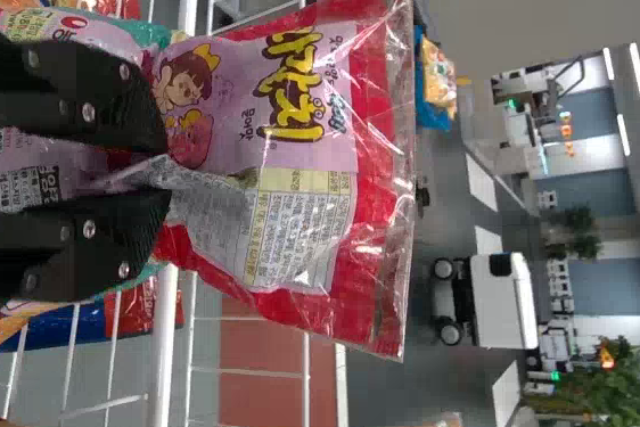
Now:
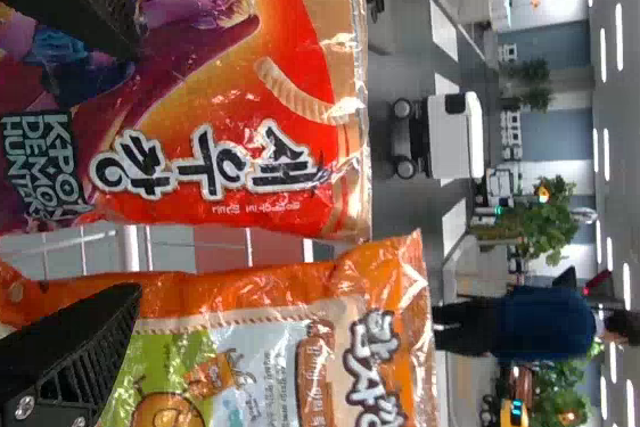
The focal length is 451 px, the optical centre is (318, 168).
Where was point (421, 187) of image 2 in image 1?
[468, 354]
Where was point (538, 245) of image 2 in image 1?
[610, 425]
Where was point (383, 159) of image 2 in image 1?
[424, 324]
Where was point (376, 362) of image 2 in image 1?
out of view
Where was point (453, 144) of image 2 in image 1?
[501, 307]
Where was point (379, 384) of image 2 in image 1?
out of view
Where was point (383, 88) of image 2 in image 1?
[423, 245]
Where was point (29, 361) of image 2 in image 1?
on the gripper
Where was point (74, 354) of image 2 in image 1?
on the gripper
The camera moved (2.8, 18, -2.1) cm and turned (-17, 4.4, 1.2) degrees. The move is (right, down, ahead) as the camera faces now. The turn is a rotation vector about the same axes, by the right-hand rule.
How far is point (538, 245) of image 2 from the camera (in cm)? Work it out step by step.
Same point in image 1: (610, 425)
Lens distortion: small
Corrected for the turn = (610, 425) rotated by (17, -4.4, -1.2) degrees = (539, 258)
Parallax in y = 258 - 245 = 13 px
Pixels from centre = 258 - 168 = 90 px
Depth = (focal length * move down - pixels from centre * move ahead) / parallax = (451 * 18 - 90 * (-2.1)) / 13 = (8118 - (-189)) / 13 = 8307 / 13 = 639.0 cm
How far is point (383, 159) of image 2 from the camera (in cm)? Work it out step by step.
Same point in image 1: (424, 324)
Lens distortion: small
Corrected for the turn = (424, 324) rotated by (17, -4.4, -1.2) degrees = (385, 181)
Parallax in y = 181 - 159 = 22 px
Pixels from centre = 181 - 168 = 13 px
Depth = (focal length * move down - pixels from centre * move ahead) / parallax = (451 * 18 - 13 * (-2.1)) / 22 = (8118 - (-27.3)) / 22 = 8145.3 / 22 = 370.2 cm
